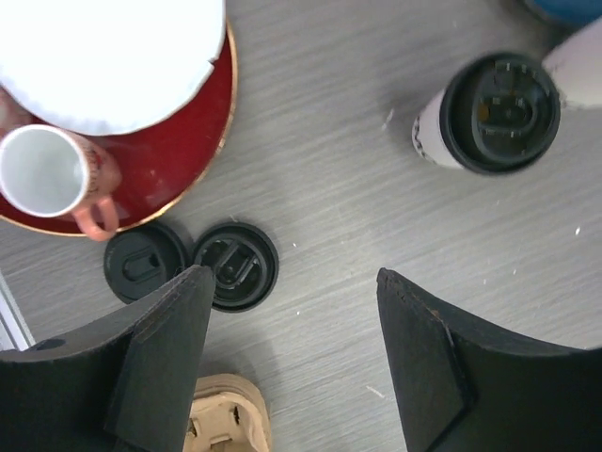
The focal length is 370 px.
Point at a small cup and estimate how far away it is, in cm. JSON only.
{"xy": [55, 173], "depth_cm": 31.0}
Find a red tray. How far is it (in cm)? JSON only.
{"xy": [166, 157], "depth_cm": 36.4}
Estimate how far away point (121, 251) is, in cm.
35.2
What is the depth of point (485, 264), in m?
0.396
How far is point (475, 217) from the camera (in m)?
0.390
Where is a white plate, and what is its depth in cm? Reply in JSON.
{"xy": [107, 66], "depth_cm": 33.1}
